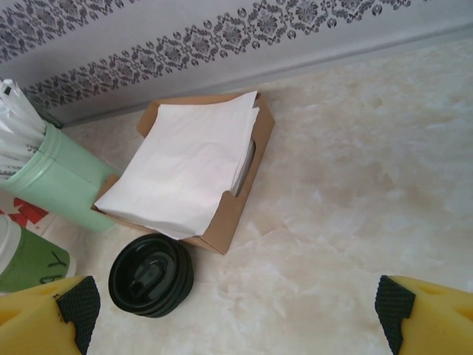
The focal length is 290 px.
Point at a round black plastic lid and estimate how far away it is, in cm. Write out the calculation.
Location: (151, 275)
Edges: (115, 259), (188, 294)
Size in pixels = √((188 − 115)² + (294 − 259)²) = 81 px
True size ≈ 9.7 cm
Depth = focal length × true size / size in pixels = 290 × 9.7 / 81 = 34.7 cm
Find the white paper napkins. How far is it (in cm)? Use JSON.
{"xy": [185, 163], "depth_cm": 39.4}
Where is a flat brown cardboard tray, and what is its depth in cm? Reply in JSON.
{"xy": [238, 213], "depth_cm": 35.6}
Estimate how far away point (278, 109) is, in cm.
43.4
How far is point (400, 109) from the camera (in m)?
0.35
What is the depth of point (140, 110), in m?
0.62
